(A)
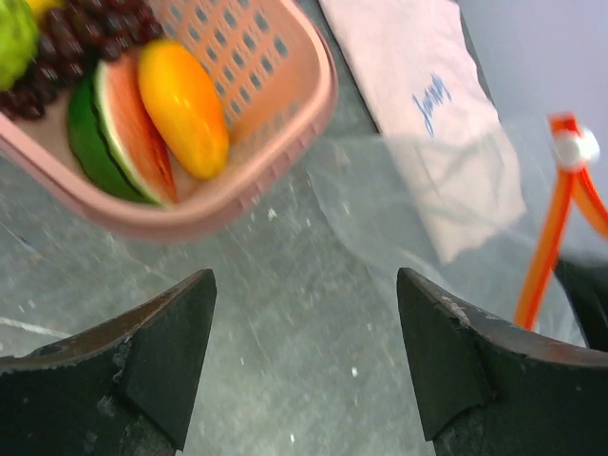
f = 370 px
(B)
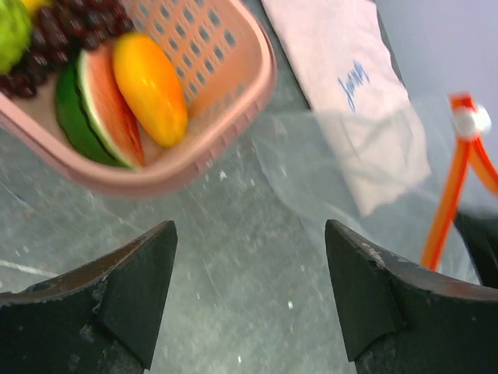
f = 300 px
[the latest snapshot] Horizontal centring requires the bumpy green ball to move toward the right.
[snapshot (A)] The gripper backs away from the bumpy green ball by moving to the right.
